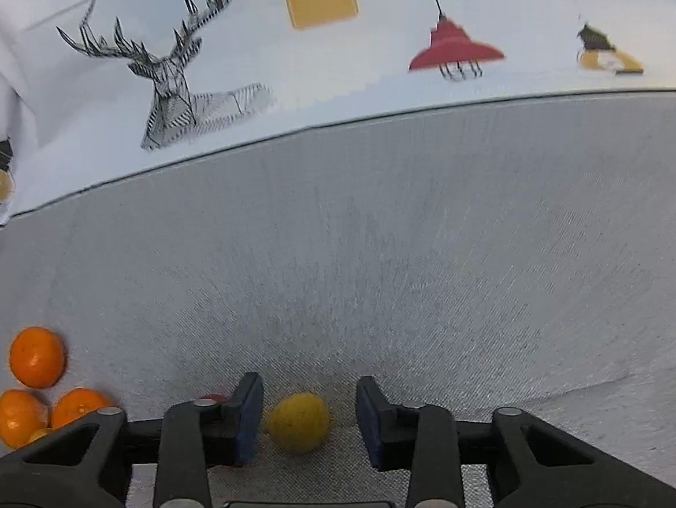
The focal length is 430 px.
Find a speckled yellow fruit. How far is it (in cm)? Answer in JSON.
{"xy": [299, 422], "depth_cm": 17.3}
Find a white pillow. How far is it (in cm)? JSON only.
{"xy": [372, 40], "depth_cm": 32.2}
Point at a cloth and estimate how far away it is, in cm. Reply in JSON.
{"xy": [430, 272], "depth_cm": 21.0}
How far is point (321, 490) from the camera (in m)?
0.17
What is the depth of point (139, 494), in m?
0.17
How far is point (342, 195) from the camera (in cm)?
25.3
